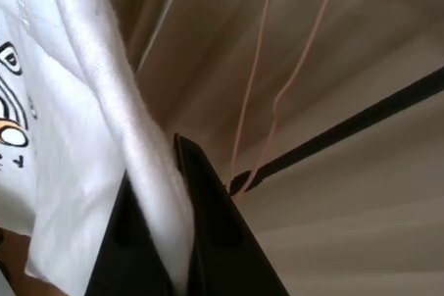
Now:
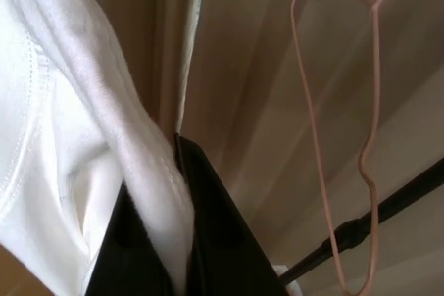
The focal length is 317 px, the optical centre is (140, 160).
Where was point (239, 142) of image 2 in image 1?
[192, 89]
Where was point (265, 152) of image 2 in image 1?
[210, 105]
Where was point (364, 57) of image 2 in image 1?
[319, 42]
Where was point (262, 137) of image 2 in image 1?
[213, 90]
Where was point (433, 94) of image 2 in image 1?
[353, 93]
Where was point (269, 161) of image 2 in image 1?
[211, 114]
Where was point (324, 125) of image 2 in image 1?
[267, 95]
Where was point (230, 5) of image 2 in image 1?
out of view
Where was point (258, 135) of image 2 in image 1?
[210, 87]
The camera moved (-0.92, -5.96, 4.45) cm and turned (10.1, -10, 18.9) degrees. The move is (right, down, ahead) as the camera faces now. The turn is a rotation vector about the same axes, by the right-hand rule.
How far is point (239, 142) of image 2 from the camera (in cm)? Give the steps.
In image 1: (192, 89)
Lens distortion: small
Corrected for the turn = (192, 89) rotated by (-10.1, 10, -18.9) degrees = (230, 121)
Parallax in y = 121 - 142 = -21 px
Pixels from centre = 121 - 160 = -39 px
Depth = (focal length * move down - pixels from centre * move ahead) / parallax = (317 * (-5.96) - (-39) * 4.45) / (-21) = (-1889.32 - (-173.55)) / (-21) = -1715.77 / (-21) = 81.7 cm
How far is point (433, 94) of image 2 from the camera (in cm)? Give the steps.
In image 1: (353, 93)
Lens distortion: too large to triangulate
Depth ~ 45.0 cm
